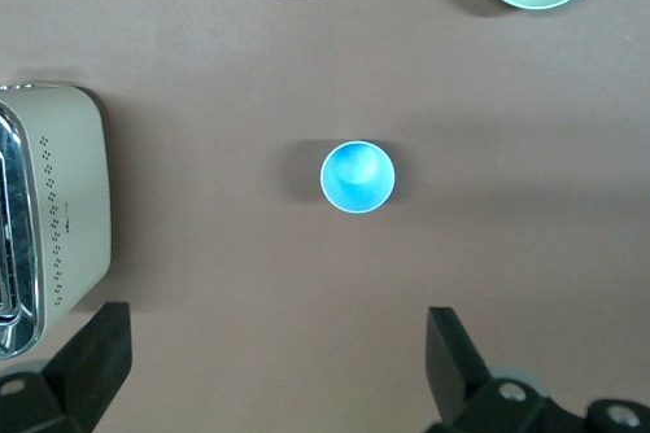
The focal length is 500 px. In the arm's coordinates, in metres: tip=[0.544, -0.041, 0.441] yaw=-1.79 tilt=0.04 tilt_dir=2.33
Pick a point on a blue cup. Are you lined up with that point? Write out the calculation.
Blue cup: at (357, 171)
Where the gripper would land: (311, 151)
Error right in the picture ≈ 0.053 m
Error up in the picture ≈ -0.024 m
Picture right, in the arm's axes = (cos(yaw), sin(yaw)) = (cos(-1.79), sin(-1.79)) = (-0.217, -0.976)
Picture up, in the arm's axes = (-sin(yaw), cos(yaw)) = (0.976, -0.217)
Move = error right · picture right + error up · picture up = 0.053 · (-0.217, -0.976) + (-0.024) · (0.976, -0.217) = (-0.035, -0.047) m
Goal = tip + move = (0.544, -0.041) + (-0.035, -0.047) = (0.509, -0.088) m
Distance to move = √((-0.035)² + (-0.047)²) = 0.059 m
Lined up (within 0.02 m)? 0.059 ≥ 0.02, so no
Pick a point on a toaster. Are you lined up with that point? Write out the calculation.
Toaster: at (9, 154)
Where the gripper would land: (311, 151)
Error right in the picture ≈ -0.258 m
Error up in the picture ≈ 0.025 m
Picture right, in the arm's axes = (cos(yaw), sin(yaw)) = (cos(-1.79), sin(-1.79)) = (-0.217, -0.976)
Picture up, in the arm's axes = (-sin(yaw), cos(yaw)) = (0.976, -0.217)
Move = error right · picture right + error up · picture up = -0.258 · (-0.217, -0.976) + 0.025 · (0.976, -0.217) = (0.080, 0.246) m
Goal = tip + move = (0.544, -0.041) + (0.080, 0.246) = (0.624, 0.205) m
Distance to move = √(0.080² + 0.246²) = 0.259 m
Lined up (within 0.02 m)? 0.259 ≥ 0.02, so no
